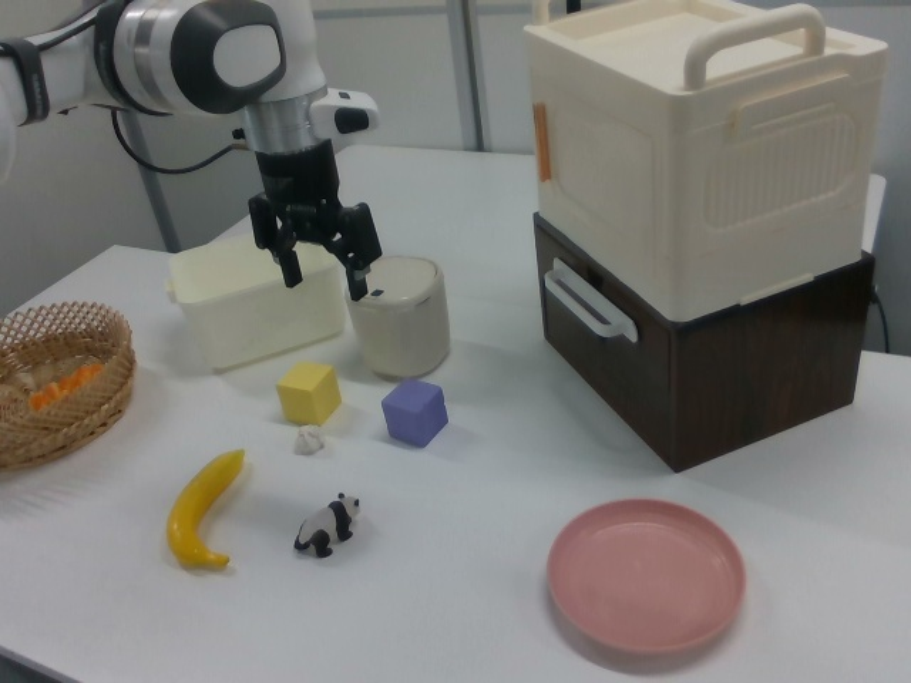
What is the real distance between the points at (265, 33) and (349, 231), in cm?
20.3
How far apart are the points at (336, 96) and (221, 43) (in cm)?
15.0
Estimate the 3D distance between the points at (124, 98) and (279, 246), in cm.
22.5
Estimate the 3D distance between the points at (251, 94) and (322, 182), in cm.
12.9
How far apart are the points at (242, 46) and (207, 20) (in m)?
0.03
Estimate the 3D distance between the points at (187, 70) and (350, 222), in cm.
21.5
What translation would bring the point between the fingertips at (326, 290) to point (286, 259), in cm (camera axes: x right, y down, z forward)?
-4.3, -3.4, 0.2
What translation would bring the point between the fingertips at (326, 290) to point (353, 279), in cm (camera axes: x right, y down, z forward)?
3.4, -0.9, -4.4
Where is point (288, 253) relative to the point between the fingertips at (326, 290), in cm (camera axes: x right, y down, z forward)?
-4.2, -4.0, 0.3
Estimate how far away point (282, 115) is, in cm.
78.9
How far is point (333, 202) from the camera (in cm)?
85.7
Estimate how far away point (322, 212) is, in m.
0.86
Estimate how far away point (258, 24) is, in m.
0.71
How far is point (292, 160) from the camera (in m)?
0.82
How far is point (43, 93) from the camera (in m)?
0.70
